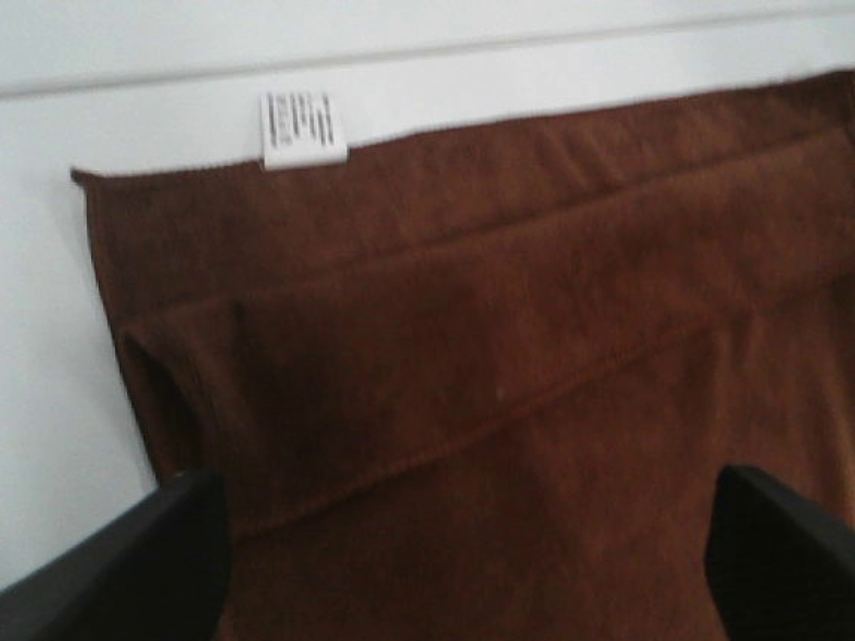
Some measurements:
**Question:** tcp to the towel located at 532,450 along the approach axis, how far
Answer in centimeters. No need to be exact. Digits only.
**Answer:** 10

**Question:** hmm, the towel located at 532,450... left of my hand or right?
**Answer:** right

